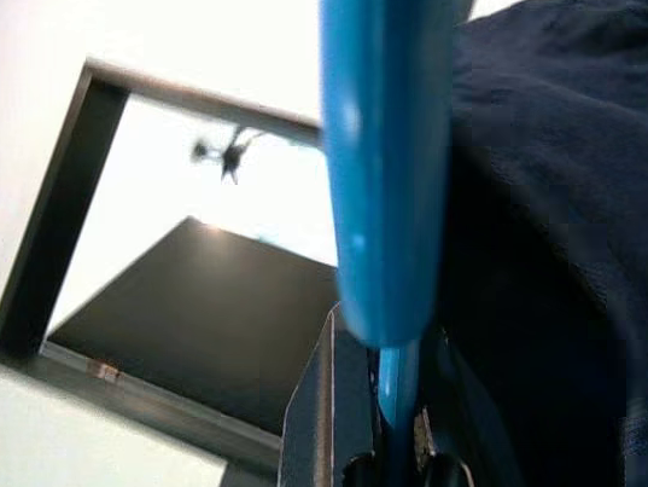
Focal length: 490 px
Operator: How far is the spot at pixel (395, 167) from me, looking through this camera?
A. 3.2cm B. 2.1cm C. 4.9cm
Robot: C.
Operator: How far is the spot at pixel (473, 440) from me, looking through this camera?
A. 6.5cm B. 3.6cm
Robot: A.
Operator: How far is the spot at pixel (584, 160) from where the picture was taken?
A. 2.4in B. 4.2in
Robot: B.
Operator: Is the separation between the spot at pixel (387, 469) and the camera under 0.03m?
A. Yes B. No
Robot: B.
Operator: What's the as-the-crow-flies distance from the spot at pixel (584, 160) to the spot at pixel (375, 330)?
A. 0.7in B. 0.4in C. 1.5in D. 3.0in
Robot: D.
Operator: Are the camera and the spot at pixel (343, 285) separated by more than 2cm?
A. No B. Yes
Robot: B.
